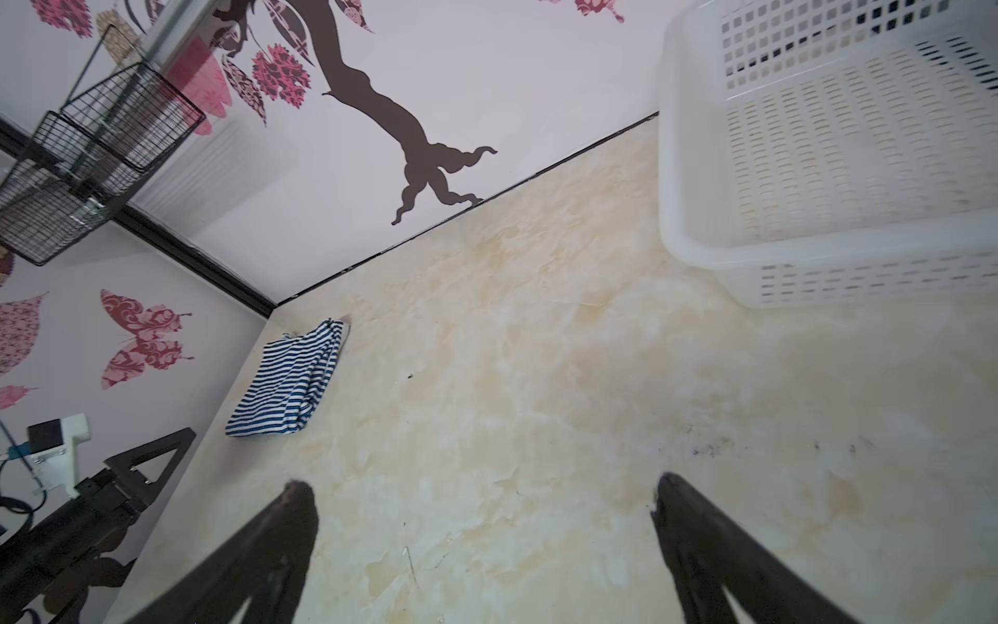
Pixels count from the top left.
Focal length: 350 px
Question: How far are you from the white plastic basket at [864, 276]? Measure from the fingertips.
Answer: 25.4 centimeters from the fingertips.

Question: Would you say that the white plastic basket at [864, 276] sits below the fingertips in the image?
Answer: No.

